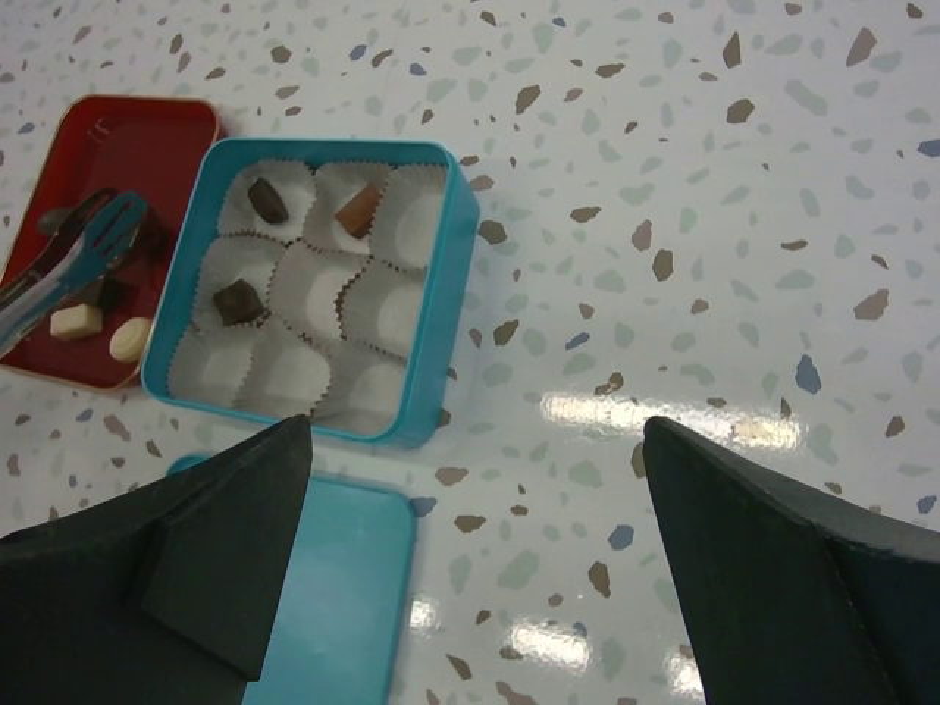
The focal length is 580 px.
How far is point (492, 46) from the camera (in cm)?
41.9
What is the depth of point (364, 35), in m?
0.451
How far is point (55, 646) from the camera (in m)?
0.061
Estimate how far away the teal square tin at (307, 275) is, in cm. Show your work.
Physical size: about 19.7 cm
Edges: (177, 248), (461, 307)
Size in the image = sqrt((461 - 177)^2 + (307 - 248)^2) = 290 px
Distance = focal length * physical size / size in the image = 580 * 19.7 / 290 = 39.4 cm
